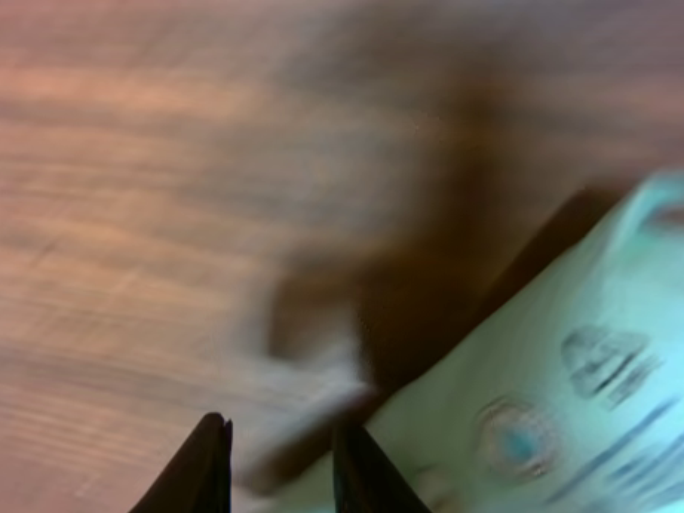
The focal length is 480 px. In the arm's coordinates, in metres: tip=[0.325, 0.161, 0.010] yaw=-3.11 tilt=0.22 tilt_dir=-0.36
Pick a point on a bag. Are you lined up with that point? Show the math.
Bag: pixel (588, 417)
Spot straight below the gripper: (312, 386)
Error right in the picture: about 0.053 m
Error up in the picture: about 0.008 m, after correcting for the viewing angle (in raw pixels, the point is below the landing spot)
Picture right, in the arm's axes = (cos(yaw), sin(yaw)) = (cos(-3.11), sin(-3.11)) = (-1.000, -0.032)
Picture up, in the arm's axes = (-sin(yaw), cos(yaw)) = (0.032, -1.000)
Move = error right * picture right + error up * picture up = 0.053 * (-1.000, -0.032) + 0.008 * (0.032, -1.000) = (-0.053, -0.010) m
Target = tip + move = (0.325, 0.161) + (-0.053, -0.010) = (0.272, 0.151) m
Length of the move = sqrt((-0.053)^2 + (-0.010)^2) = 0.054 m
Lined up (within 0.02 m)? 0.054 >= 0.02, so no
